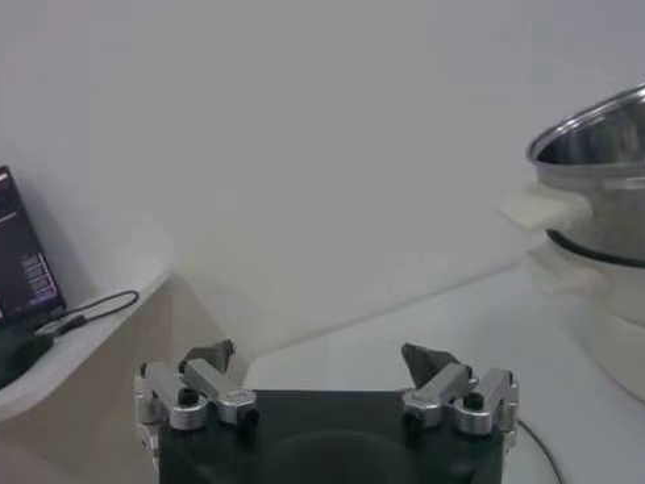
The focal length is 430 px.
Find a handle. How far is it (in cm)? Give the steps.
Position in the image: (544, 209)
Endpoints: (500, 207), (590, 207)
Size in the image = 590 − 500 = 90 px
Real size ≈ 7.0 cm
Distance = focal length × real size ÷ size in the image = 430 × 7.0 ÷ 90 = 33.4 cm
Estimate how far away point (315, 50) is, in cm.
60.9
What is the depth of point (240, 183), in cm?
67.2
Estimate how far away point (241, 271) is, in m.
0.710
